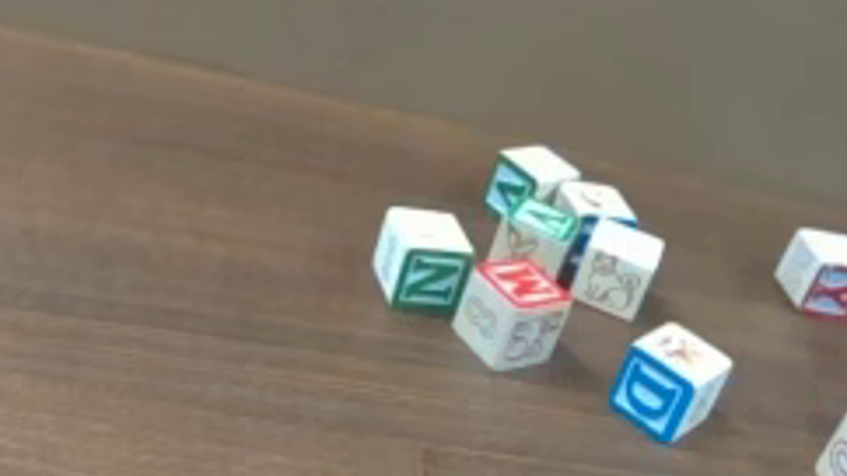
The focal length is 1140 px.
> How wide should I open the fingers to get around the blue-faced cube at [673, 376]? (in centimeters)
Best guess: 3.5 cm.
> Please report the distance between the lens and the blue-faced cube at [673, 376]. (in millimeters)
416 mm or so.
